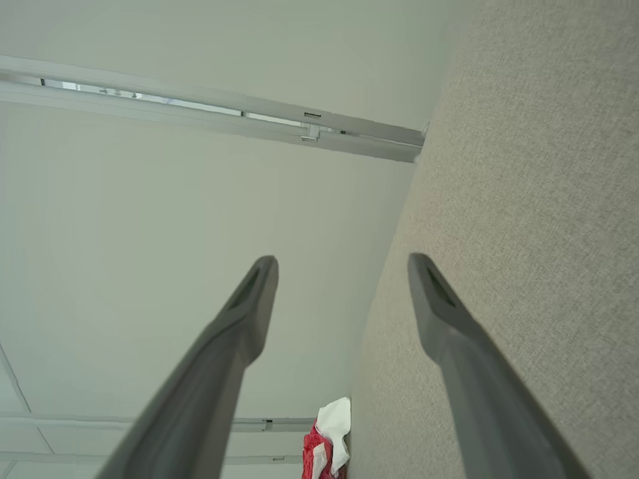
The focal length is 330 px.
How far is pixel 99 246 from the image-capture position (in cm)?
75.4

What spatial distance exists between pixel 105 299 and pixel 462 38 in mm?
915

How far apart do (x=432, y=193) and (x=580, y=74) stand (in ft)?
0.556

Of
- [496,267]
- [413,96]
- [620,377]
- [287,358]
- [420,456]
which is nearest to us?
[620,377]

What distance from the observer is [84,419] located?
41.09 inches

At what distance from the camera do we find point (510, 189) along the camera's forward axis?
225 mm

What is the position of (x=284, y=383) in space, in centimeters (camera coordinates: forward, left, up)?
(101.7, 10.6, -44.6)

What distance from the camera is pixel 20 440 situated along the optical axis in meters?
1.021

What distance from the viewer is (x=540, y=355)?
18.4cm

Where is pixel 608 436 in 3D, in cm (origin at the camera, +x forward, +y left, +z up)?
(14.5, -13.7, -9.4)

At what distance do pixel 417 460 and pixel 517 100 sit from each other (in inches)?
12.73

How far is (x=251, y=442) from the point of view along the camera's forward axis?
3.405ft

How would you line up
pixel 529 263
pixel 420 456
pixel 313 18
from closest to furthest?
1. pixel 529 263
2. pixel 420 456
3. pixel 313 18

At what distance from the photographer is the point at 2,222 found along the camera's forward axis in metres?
0.704

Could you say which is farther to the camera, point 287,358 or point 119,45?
point 287,358

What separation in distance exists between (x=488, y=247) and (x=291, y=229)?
56.0 cm

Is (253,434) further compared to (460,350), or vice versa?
(253,434)

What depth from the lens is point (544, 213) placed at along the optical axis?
0.195 meters

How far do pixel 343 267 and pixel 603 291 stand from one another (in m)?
0.672

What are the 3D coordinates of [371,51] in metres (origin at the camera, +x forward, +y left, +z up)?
(0.596, -0.097, 0.346)

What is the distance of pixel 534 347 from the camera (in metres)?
0.189

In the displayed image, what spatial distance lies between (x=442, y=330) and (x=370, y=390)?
42.0cm

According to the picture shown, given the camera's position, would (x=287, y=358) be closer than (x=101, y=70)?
No
